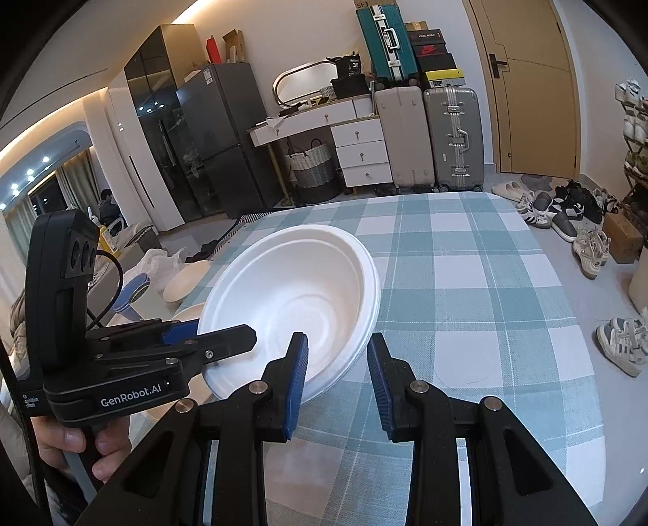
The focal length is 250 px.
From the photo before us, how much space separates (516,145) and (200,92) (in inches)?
113.20

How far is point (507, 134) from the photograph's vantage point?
4.961 ft

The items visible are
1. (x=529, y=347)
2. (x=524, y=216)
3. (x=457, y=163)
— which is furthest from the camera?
(x=457, y=163)

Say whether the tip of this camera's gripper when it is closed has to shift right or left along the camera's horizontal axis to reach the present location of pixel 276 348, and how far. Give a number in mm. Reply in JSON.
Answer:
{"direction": "left", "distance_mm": 46}

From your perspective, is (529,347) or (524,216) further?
(524,216)

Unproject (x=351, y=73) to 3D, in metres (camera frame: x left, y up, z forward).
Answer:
(-0.108, 1.433, 1.287)

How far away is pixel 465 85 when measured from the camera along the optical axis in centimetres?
137.7

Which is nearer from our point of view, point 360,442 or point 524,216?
point 360,442

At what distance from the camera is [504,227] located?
40.7cm

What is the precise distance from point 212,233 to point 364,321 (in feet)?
8.55

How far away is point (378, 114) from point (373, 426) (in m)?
1.75

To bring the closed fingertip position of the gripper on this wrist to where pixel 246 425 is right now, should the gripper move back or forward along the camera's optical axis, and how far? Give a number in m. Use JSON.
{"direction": "back", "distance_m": 0.072}

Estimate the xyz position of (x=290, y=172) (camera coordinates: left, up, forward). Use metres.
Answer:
(0.421, 1.001, 2.164)

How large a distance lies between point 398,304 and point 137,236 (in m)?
1.88

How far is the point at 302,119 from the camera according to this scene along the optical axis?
156.4 cm

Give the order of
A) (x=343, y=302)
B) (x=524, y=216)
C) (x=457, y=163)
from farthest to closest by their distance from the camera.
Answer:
(x=457, y=163), (x=524, y=216), (x=343, y=302)

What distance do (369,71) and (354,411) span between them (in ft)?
6.46

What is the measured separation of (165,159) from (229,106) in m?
1.33

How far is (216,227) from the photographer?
241.6 cm

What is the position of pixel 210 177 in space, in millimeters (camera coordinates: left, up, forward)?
(1263, 1030, 2123)

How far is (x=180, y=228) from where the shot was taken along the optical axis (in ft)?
9.68

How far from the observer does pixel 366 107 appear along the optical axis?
1.42 meters

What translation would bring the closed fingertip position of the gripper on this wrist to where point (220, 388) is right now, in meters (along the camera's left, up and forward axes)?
(0.073, -0.032, 0.004)

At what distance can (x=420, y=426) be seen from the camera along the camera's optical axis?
60 millimetres

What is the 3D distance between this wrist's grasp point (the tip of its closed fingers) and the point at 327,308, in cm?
5.7

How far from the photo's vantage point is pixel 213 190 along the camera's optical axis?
2347 mm
